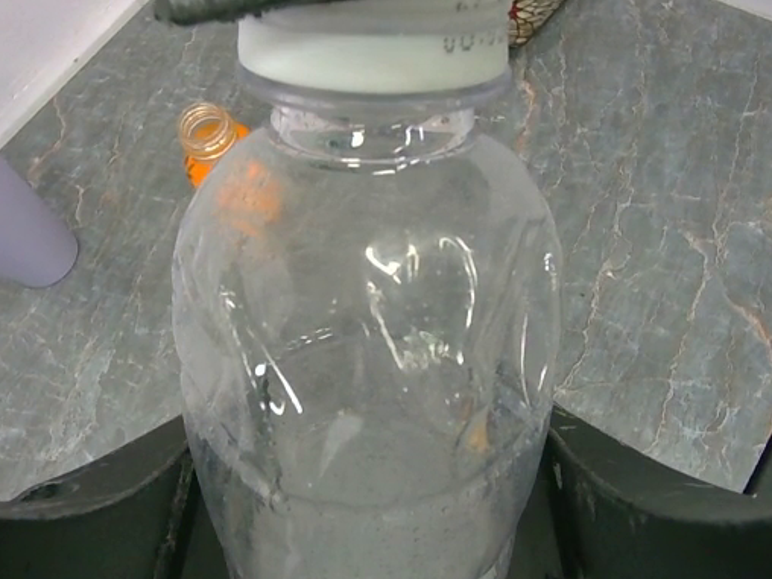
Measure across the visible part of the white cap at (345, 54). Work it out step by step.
Physical size ≈ 2.9 cm
Edges: (258, 74), (507, 18)
Size in pixels = √((507 - 258)² + (74 - 18)²) = 255 px
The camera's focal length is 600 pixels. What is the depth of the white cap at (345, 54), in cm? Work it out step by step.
Depth = focal length · physical size / size in pixels = 600 · 2.9 / 255 = 6.8 cm
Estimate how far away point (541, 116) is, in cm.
53.0
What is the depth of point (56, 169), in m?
0.564
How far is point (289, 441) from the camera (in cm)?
7.0
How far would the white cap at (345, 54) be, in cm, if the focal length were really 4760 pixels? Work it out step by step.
Depth = focal length · physical size / size in pixels = 4760 · 2.9 / 255 = 54.1 cm
